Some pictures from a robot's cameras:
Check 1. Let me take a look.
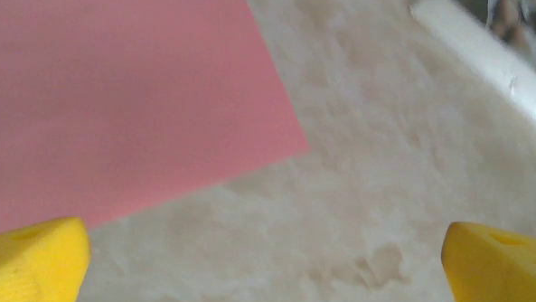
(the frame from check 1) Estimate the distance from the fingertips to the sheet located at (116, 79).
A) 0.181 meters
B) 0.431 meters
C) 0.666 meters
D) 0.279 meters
A) 0.181 meters
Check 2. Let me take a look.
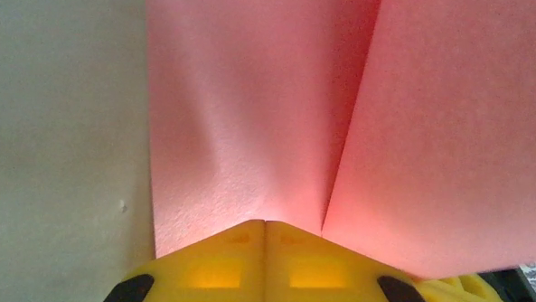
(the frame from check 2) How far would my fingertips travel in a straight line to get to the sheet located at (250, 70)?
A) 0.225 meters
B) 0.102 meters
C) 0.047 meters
C) 0.047 meters
